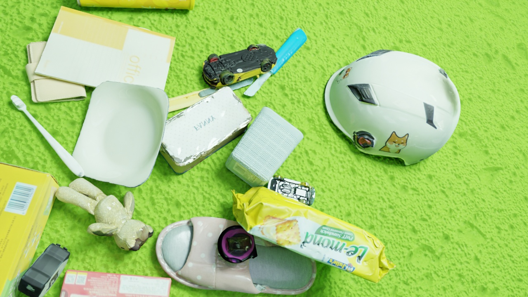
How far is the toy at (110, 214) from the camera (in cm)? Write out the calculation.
Edges: (57, 188), (153, 234)
Physical size parallel to the image plane ~ 16.3 cm
Size in pixels = sqrt((153 - 57)**2 + (234 - 188)**2) = 106 px
Focal length ~ 380 px
Depth = focal length * physical size / size in pixels = 380 * 16.3 / 106 = 58.4 cm
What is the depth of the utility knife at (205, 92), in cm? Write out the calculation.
Edges: (169, 105), (252, 82)
Physical size parallel to the image plane ~ 16.6 cm
Size in pixels = sqrt((252 - 169)**2 + (105 - 82)**2) = 86 px
Depth = focal length * physical size / size in pixels = 380 * 16.6 / 86 = 73.3 cm
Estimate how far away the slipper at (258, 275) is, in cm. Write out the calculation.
Edges: (155, 248), (315, 263)
Physical size parallel to the image plane ~ 26.2 cm
Size in pixels = sqrt((315 - 155)**2 + (263 - 248)**2) = 161 px
Depth = focal length * physical size / size in pixels = 380 * 26.2 / 161 = 61.8 cm
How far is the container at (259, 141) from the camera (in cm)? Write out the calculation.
Edges: (285, 120), (241, 179)
Physical size parallel to the image plane ~ 13.3 cm
Size in pixels = sqrt((285 - 241)**2 + (179 - 120)**2) = 74 px
Depth = focal length * physical size / size in pixels = 380 * 13.3 / 74 = 68.3 cm
